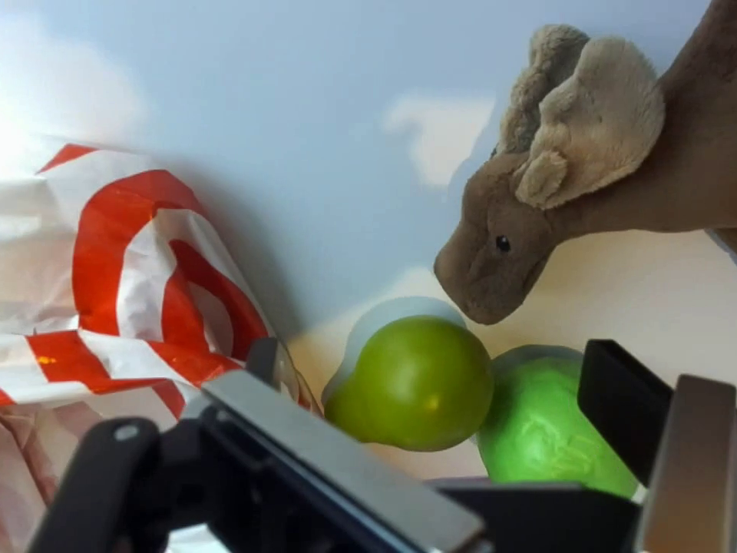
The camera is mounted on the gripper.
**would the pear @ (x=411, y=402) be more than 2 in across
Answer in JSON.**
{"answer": true}

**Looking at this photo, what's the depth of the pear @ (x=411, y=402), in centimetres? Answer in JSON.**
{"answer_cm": 24.1}

